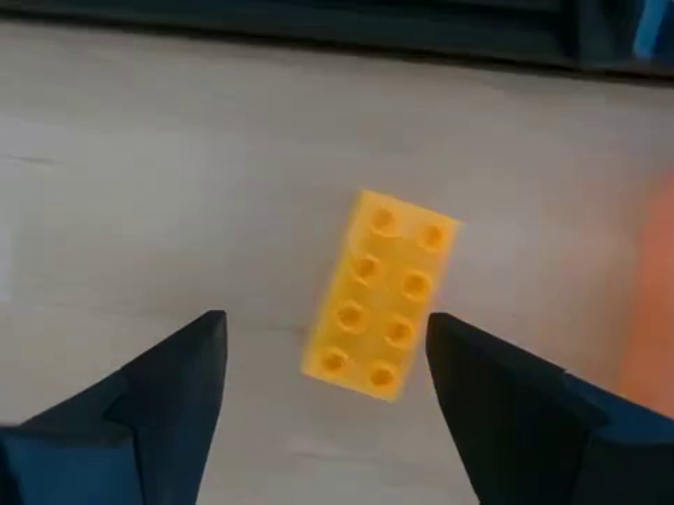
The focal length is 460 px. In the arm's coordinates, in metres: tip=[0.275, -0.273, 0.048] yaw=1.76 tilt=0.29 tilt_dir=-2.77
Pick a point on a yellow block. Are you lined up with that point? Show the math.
Yellow block: at (382, 312)
Spot straight below the gripper: (326, 297)
Offset right in the image ≈ 0.018 m
Offset up in the image ≈ -0.005 m
Image right, in the arm's axes = (cos(yaw), sin(yaw)) = (cos(1.76), sin(1.76)) = (-0.188, 0.982)
Image up, in the arm's axes = (-sin(yaw), cos(yaw)) = (-0.982, -0.188)
Move = offset right × image right + offset up × image up = 0.018 × (-0.188, 0.982) + (-0.005) × (-0.982, -0.188) = (0.002, 0.019) m
Goal = tip + move = (0.275, -0.273) + (0.002, 0.019) = (0.277, -0.254) m
Distance to move = √(0.002² + 0.019²) = 0.019 m
Lined up (within 0.02 m)? 0.019 < 0.02, so yes
